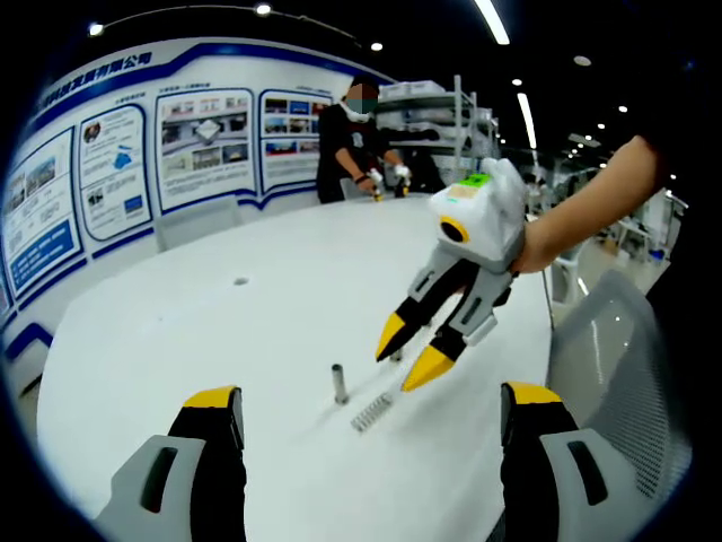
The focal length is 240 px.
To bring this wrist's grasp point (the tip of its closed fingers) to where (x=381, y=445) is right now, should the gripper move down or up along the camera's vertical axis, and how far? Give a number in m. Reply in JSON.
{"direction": "down", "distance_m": 0.111}

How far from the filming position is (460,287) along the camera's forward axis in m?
0.23

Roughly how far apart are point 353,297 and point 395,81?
4.11 metres

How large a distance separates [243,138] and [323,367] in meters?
2.28

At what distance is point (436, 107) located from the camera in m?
2.27

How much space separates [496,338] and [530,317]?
0.357 feet

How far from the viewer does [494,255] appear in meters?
0.17

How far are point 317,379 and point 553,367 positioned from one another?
0.36 meters

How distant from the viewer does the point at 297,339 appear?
13.47 inches

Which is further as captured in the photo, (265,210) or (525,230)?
(265,210)

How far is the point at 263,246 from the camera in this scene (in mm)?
711

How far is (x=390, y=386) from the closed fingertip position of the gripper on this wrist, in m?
0.17

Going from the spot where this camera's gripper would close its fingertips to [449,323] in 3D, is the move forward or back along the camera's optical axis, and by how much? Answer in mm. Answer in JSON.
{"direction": "forward", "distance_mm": 74}

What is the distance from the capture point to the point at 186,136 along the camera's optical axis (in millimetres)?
1300

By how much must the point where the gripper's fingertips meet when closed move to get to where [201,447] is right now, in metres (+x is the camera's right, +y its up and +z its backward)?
(-0.058, 0.002, 0.067)

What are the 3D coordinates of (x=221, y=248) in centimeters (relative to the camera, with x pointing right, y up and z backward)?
(-50.4, 9.6, -71.4)

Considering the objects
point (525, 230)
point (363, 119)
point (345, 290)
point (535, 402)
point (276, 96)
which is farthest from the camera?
point (276, 96)

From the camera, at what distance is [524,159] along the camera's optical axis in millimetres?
3724

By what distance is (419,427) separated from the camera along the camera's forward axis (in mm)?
214

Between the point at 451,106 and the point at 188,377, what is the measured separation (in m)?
3.07

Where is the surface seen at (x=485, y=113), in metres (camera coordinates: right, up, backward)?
(1.599, 2.208, -2.390)

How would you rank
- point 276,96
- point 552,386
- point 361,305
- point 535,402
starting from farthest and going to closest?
point 276,96, point 361,305, point 552,386, point 535,402

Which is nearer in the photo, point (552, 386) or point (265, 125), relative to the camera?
point (552, 386)

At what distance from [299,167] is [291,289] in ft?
7.49

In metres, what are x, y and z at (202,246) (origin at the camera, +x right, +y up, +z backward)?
(-0.629, 0.114, -0.750)

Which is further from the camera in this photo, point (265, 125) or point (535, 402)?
point (265, 125)

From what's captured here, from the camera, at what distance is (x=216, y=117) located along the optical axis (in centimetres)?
143.3
